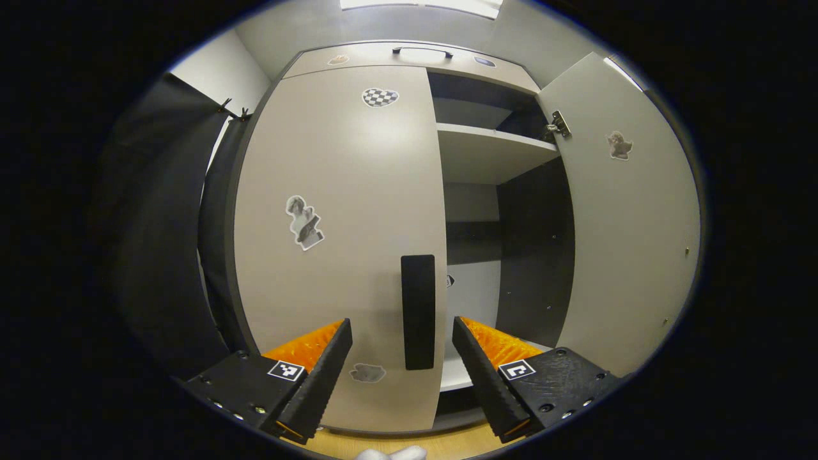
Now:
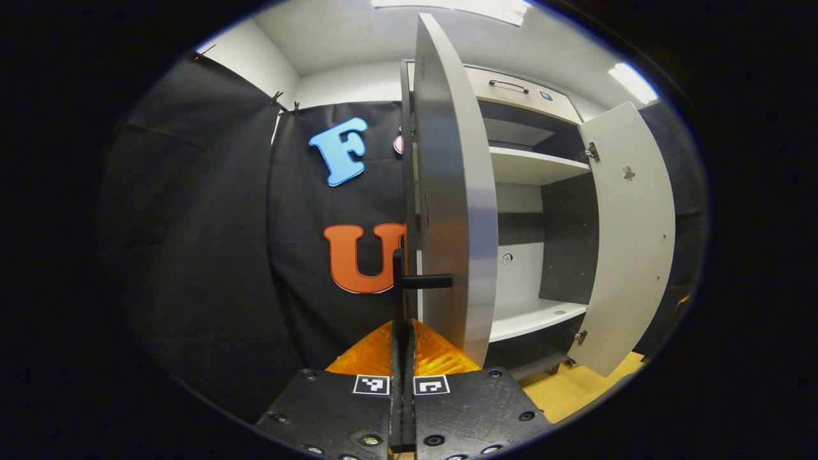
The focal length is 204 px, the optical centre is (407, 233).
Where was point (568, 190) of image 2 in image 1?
[530, 187]
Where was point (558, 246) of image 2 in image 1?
[517, 264]
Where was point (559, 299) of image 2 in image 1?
[518, 333]
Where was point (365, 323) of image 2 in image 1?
hidden
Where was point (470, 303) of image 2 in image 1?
moved
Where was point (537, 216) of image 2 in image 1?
[492, 226]
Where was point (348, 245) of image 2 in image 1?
hidden
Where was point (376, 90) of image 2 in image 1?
hidden
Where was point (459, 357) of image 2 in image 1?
on the gripper
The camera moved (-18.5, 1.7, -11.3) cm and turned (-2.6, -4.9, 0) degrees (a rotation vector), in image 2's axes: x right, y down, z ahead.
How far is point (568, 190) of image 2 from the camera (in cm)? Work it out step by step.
Same point in image 1: (530, 187)
Lens distortion: too large to triangulate
Depth by eye ≈ 45.7 cm
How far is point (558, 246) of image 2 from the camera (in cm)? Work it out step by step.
Same point in image 1: (517, 264)
Lens distortion: too large to triangulate
Depth by eye ≈ 52.9 cm
